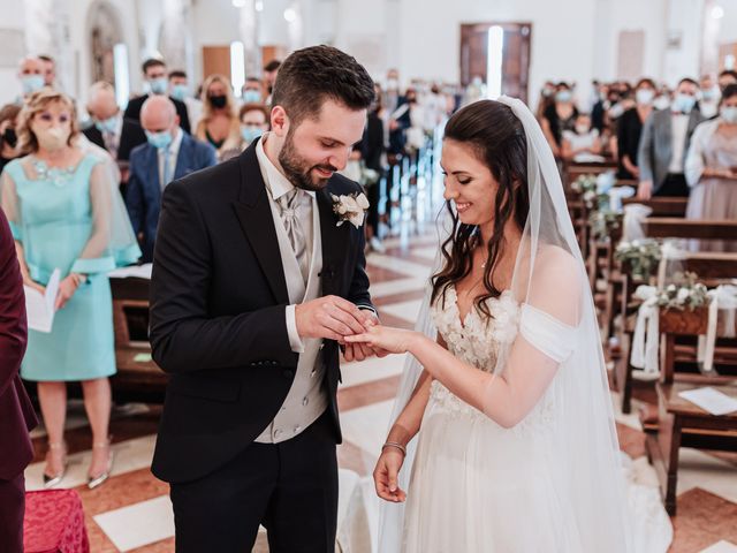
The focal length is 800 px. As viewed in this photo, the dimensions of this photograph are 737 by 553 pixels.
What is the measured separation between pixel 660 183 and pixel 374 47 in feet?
56.1

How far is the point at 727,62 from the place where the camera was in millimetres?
19672

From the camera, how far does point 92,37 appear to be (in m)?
14.9

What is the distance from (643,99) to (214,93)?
19.3 feet

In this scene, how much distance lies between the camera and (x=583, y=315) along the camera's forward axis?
6.71ft

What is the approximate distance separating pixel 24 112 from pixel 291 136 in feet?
7.33

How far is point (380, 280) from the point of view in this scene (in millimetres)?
7738

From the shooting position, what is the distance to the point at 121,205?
12.5ft

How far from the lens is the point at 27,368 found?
369 centimetres

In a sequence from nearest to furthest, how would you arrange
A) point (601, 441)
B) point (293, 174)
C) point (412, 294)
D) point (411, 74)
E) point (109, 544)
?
point (293, 174)
point (601, 441)
point (109, 544)
point (412, 294)
point (411, 74)

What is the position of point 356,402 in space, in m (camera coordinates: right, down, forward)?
(-0.07, 0.75, 4.72)

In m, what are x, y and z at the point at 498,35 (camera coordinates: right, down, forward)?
(3.74, -6.97, 23.06)

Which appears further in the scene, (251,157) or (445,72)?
(445,72)

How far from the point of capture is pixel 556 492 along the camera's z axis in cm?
201

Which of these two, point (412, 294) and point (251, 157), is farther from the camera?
point (412, 294)

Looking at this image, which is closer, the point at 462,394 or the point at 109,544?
the point at 462,394

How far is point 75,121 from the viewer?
11.9 ft

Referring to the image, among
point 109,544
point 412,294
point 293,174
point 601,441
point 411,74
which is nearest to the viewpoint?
point 293,174

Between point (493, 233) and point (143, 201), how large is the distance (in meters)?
3.41

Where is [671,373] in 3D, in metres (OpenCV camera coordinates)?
(1.46, 0.47, 3.84)

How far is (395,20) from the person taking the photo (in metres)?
23.2

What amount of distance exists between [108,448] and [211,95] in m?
3.17

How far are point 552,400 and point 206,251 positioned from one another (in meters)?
0.97
